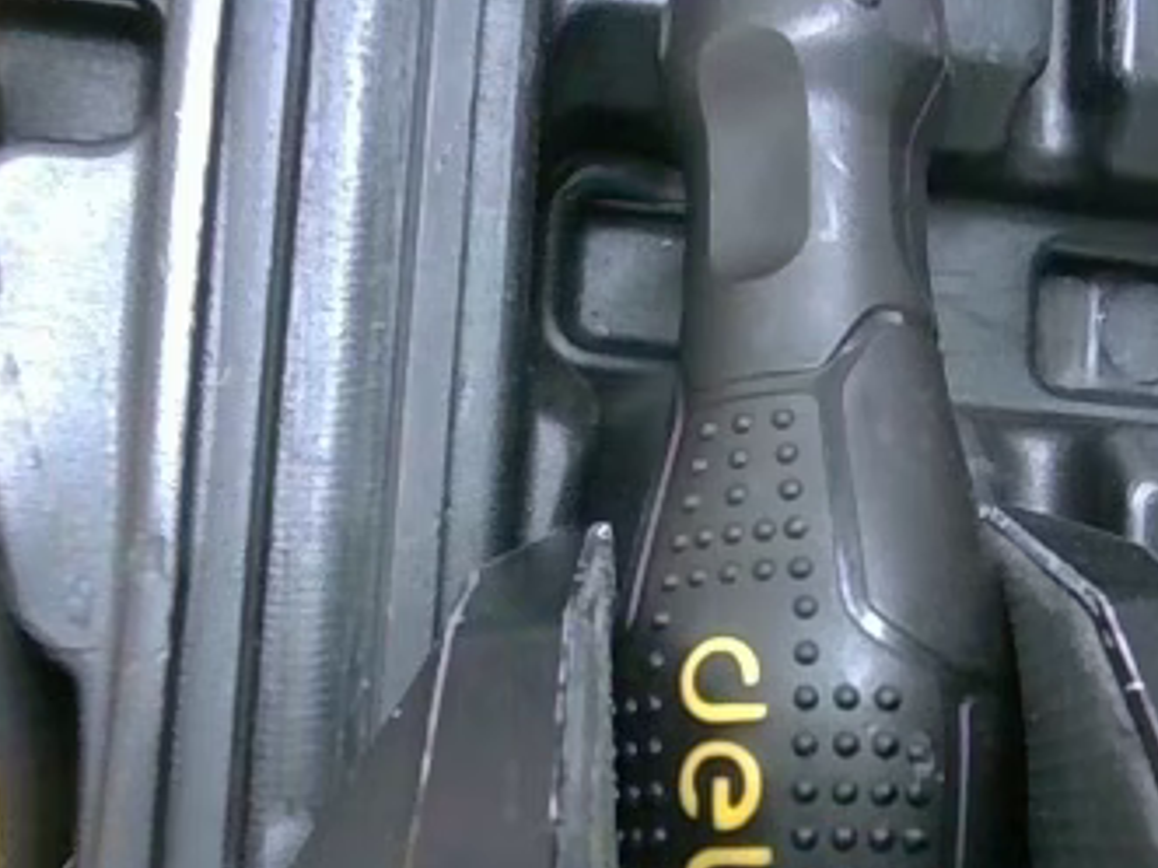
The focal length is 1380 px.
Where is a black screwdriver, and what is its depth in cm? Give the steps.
Position in the image: (816, 691)
Edges: (646, 526), (974, 516)
Span in pixels = sqrt((974 - 646)**2 + (526 - 516)**2) = 328 px
Actual span ~ 2.0 cm
Distance from the camera = focal length * actual span / span in pixels = 1380 * 2.0 / 328 = 8.4 cm
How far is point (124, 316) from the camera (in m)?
0.10
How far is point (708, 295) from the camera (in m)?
0.09
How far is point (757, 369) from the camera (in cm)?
8.3
